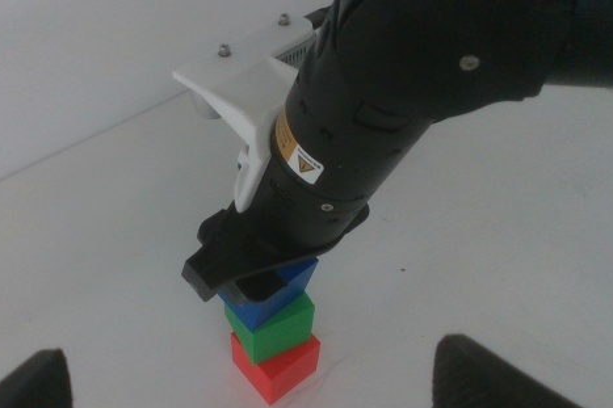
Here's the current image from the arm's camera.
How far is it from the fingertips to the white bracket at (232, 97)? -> 189 millimetres
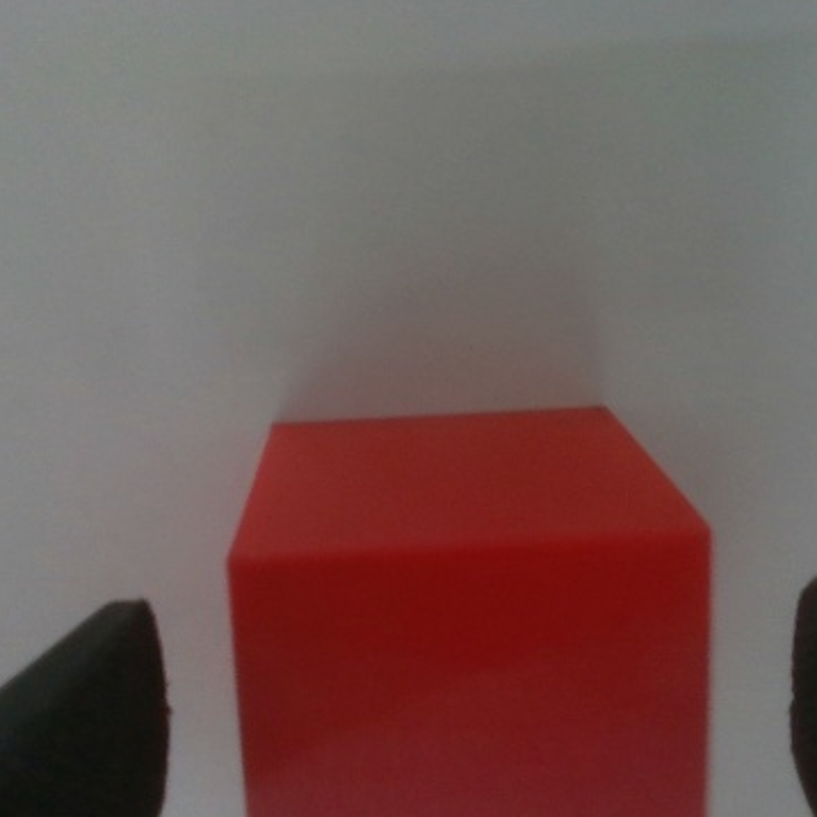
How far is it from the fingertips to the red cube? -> 17 millimetres
